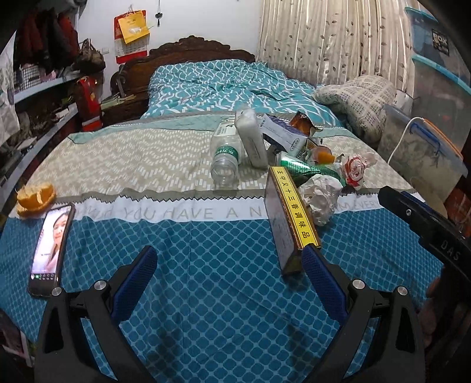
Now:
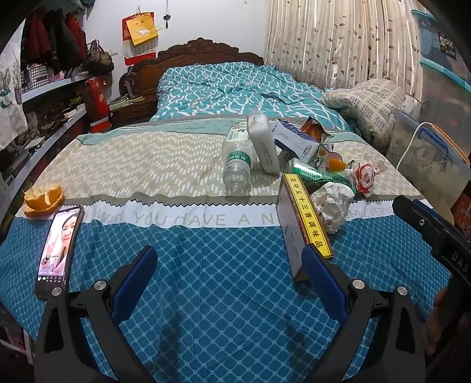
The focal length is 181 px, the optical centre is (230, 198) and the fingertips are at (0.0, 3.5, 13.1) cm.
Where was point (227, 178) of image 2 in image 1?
[215, 173]
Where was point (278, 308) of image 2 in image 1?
[267, 301]
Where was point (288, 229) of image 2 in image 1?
[275, 221]
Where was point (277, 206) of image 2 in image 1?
[265, 200]
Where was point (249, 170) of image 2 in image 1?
[236, 164]
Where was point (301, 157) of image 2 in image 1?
[289, 150]
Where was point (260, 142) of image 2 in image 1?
[248, 136]
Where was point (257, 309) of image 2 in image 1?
[246, 302]
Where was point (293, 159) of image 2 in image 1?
[280, 152]
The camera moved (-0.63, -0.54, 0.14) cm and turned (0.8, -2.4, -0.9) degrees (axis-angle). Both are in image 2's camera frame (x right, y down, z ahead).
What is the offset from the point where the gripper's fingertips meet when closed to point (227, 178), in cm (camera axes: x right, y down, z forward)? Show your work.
Match in image 1: (215, 173)
Lens distortion: small
With the camera's turn undone = (215, 173) rotated by (-0.8, 2.4, 0.9) degrees = (223, 175)
Disparity in x = 223 − 227 = -4 px, too small to triangulate
Estimated depth ≈ 25.5 cm
Right of the camera = (x − centre x) × depth / focal length = (227 − 230) × 25.5 / 181 = -0.4 cm
Down from the camera = (y − centre y) × depth / focal length = (178 − 198) × 25.5 / 181 = -2.8 cm
From the fingertips = (right, down, depth) − fingertips = (-0.4, -2.8, 25.5) − (0.0, 3.5, 13.1) = (-0.4, -6.3, 12.4) cm
Is that point where the fingertips would close? no
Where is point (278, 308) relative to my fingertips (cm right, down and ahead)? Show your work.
Match in image 1: (267, 301)
Lens distortion: too large to triangulate
Estimated depth ≈ 15.2 cm
Right of the camera ≈ 4.8 cm
Down from the camera ≈ 11.0 cm
From the fingertips = (right, down, depth) − fingertips = (4.8, 11.0, 15.2) − (0.0, 3.5, 13.1) = (4.8, 7.5, 2.1) cm
Is that point where the fingertips would close? no
